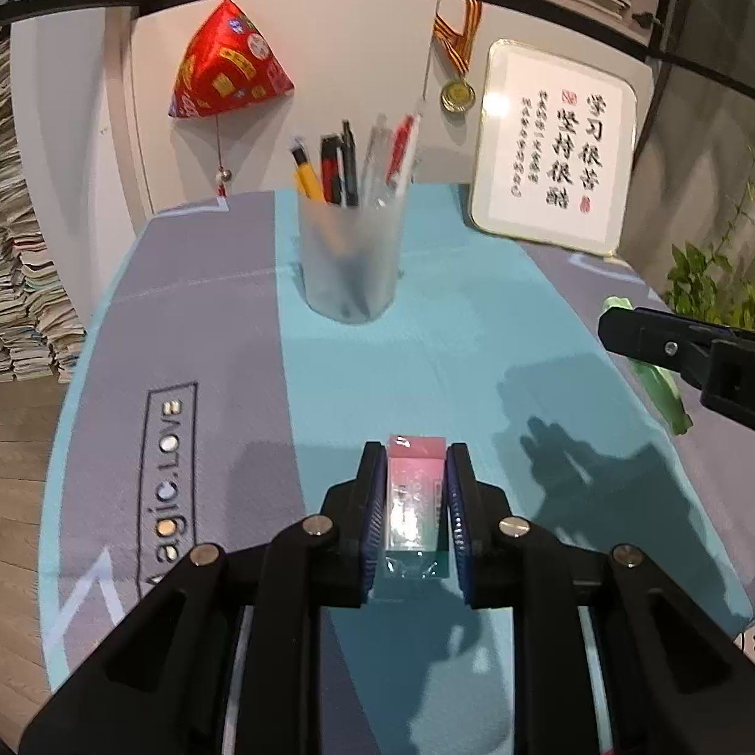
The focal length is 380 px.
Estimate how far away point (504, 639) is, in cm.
14.2
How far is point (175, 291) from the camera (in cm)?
27.4
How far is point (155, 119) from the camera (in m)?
0.419
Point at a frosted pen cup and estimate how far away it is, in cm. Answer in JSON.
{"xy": [349, 246], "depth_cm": 22.8}
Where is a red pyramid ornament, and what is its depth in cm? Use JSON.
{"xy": [227, 70], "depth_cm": 32.4}
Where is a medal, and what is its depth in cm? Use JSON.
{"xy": [457, 97], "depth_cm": 54.7}
